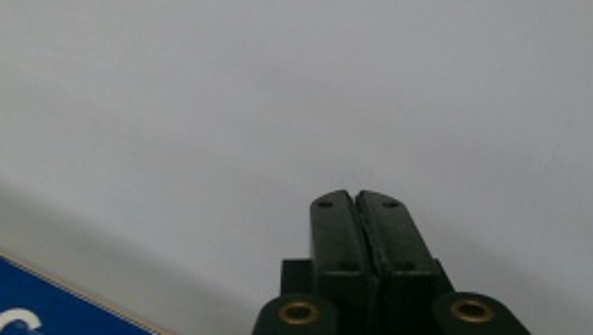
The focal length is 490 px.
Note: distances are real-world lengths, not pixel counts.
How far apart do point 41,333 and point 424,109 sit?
153mm

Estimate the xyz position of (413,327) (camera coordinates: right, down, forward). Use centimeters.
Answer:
(1.8, 2.5, 7.6)

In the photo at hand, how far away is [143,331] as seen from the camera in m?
0.115

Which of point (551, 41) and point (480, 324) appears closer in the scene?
point (480, 324)

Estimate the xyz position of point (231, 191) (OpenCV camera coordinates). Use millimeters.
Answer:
(-24, 9, 188)

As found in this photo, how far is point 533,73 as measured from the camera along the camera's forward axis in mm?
203

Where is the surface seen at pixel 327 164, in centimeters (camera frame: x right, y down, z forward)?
(1.2, -0.1, 19.1)

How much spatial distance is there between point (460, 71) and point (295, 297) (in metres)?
0.160

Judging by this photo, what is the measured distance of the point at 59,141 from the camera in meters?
0.202

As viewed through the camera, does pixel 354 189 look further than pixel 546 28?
No

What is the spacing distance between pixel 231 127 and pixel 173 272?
61 mm

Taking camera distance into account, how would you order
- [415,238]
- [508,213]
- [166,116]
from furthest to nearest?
[166,116]
[508,213]
[415,238]

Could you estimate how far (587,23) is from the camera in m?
0.212

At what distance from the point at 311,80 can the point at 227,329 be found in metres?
0.105

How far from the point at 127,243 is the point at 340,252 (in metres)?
0.122

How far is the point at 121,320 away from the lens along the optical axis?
0.380 feet

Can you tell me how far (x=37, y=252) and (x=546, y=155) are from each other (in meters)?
0.196

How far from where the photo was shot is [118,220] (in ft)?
0.611

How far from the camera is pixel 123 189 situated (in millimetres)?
192

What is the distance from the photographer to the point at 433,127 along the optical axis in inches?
7.68

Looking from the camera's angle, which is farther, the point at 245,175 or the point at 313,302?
the point at 245,175

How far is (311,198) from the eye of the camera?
0.186 meters

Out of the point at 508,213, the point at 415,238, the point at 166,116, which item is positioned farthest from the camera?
the point at 166,116
